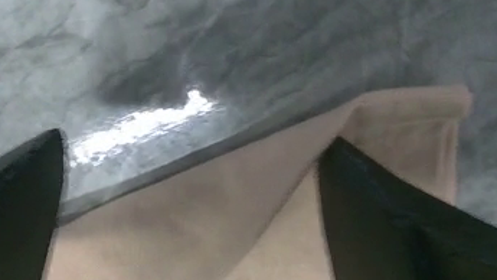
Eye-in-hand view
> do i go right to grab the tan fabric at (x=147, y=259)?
no
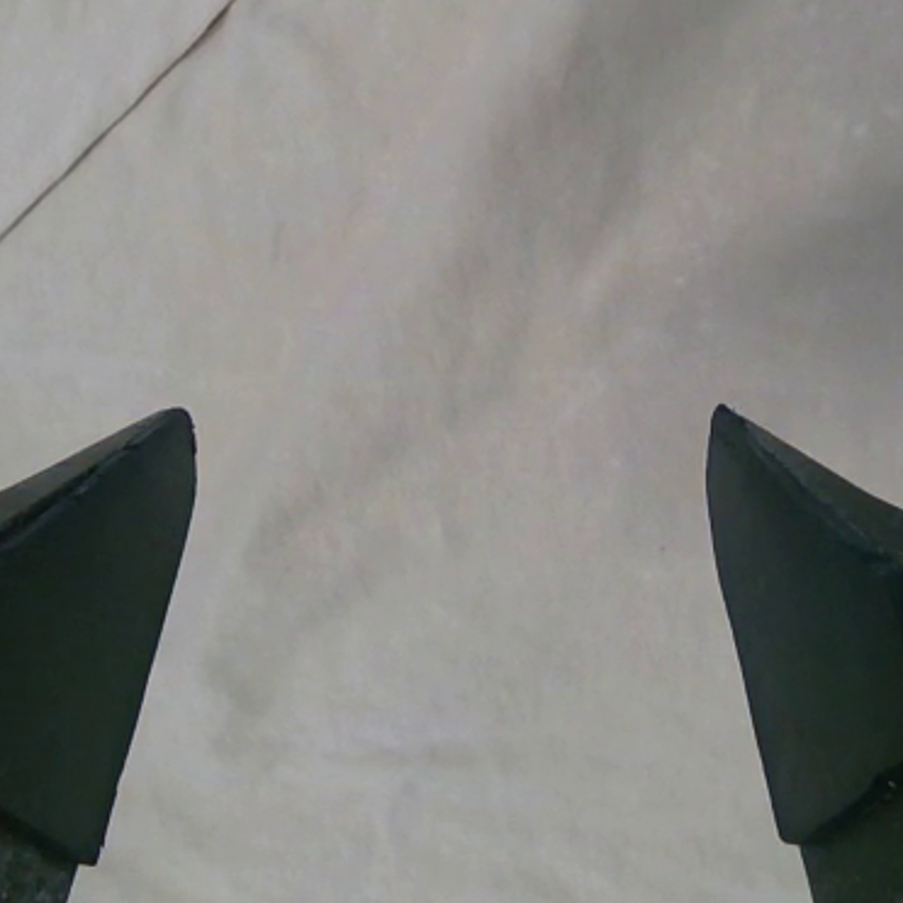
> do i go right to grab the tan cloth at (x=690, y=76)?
yes
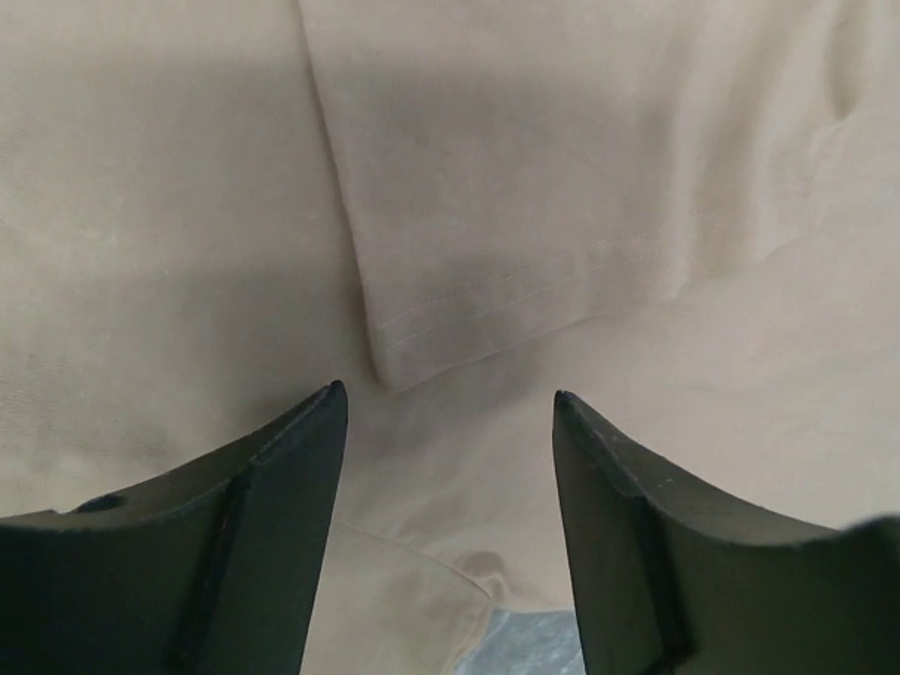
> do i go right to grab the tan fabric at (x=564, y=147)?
yes
